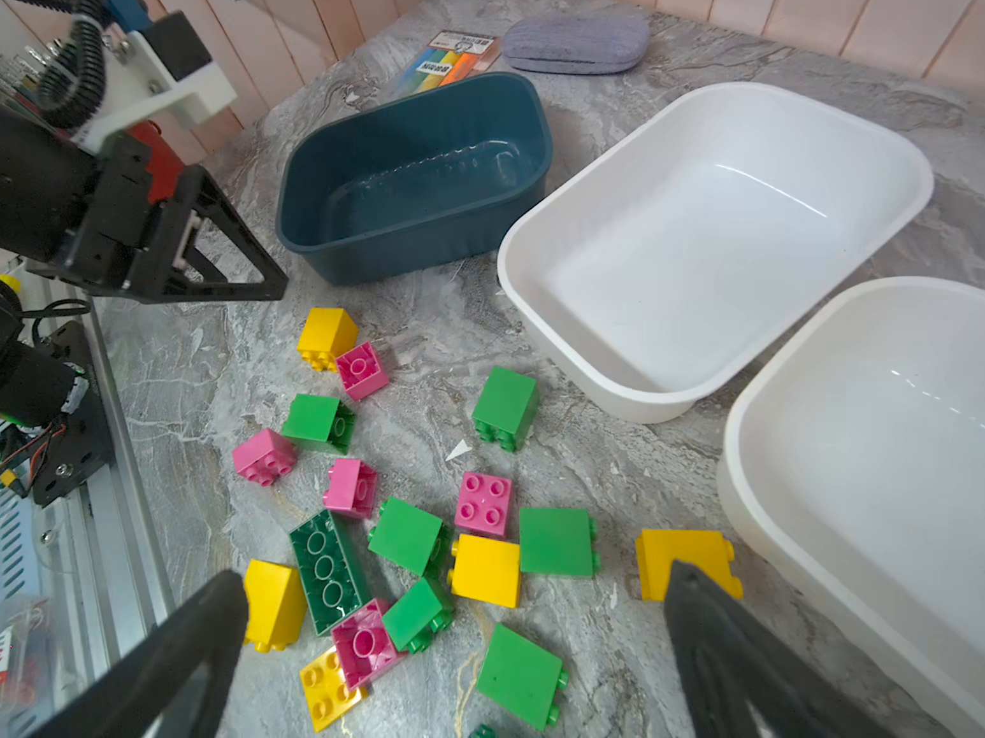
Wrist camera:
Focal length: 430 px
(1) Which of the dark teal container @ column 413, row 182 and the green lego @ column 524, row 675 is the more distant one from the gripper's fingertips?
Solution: dark teal container
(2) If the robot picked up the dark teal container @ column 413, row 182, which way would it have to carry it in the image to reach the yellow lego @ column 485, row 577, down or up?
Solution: down
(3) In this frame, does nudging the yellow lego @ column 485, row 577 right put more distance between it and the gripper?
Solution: Yes
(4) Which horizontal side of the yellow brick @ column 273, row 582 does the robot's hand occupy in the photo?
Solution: right
